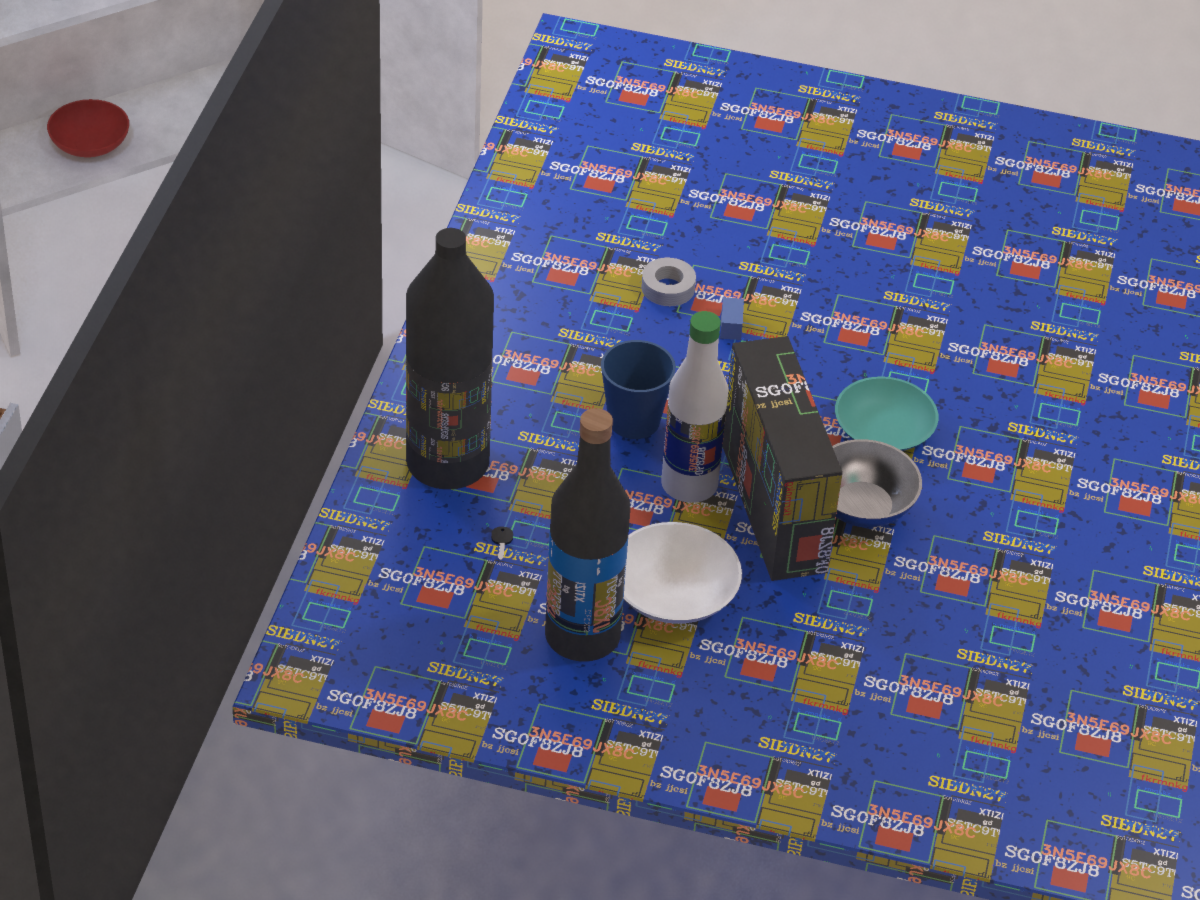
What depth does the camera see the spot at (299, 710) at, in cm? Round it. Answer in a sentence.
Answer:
I'd say 285 cm.
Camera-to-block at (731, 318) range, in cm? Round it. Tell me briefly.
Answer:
323 cm from the camera.
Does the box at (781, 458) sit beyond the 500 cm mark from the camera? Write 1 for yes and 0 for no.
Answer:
0
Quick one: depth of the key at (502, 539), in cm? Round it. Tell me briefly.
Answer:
Somewhere near 302 cm.
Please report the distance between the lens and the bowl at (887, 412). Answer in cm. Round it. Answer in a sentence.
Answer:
Its depth is about 317 cm.
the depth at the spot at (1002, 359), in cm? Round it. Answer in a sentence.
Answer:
It's about 324 cm away.
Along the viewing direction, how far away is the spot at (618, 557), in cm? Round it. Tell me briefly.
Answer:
282 cm.
